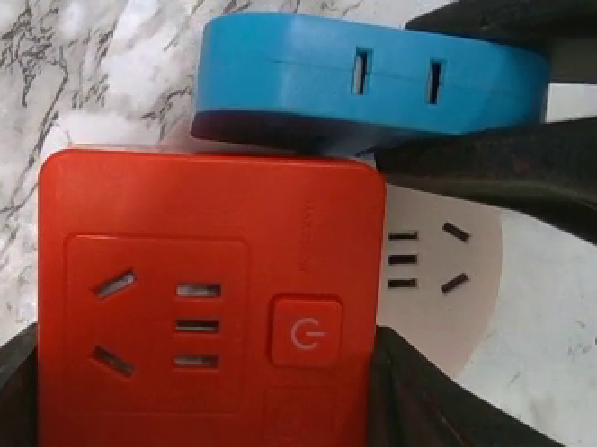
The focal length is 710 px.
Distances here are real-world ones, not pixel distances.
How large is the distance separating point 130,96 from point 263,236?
0.321 ft

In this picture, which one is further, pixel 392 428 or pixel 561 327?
pixel 561 327

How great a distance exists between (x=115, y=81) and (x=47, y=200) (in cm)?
9.3

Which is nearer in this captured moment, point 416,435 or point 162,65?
point 416,435

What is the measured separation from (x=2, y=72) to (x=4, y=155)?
0.023 m

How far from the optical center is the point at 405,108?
11.9 centimetres

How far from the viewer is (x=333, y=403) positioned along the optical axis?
12.5 cm

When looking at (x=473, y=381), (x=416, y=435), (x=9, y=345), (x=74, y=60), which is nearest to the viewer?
(x=416, y=435)

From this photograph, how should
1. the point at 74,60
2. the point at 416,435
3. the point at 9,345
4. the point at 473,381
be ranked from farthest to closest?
the point at 473,381, the point at 74,60, the point at 9,345, the point at 416,435

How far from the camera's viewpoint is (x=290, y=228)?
0.393ft

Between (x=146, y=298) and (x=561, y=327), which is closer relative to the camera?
(x=146, y=298)

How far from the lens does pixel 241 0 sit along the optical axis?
0.664 ft

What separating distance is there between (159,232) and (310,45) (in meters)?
0.039

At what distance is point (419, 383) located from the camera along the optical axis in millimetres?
111

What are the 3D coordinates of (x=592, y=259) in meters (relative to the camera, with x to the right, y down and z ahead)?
(0.093, 0.012, 0.230)

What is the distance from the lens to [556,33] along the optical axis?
4.68 inches

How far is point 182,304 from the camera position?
4.67 inches

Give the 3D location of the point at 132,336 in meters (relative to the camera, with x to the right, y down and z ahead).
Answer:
(-0.028, 0.019, 0.118)

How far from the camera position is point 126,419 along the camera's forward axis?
120mm

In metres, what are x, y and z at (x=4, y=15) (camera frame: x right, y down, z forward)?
(-0.081, -0.057, 0.190)

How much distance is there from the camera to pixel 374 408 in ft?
0.431

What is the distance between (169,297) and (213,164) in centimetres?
2.4
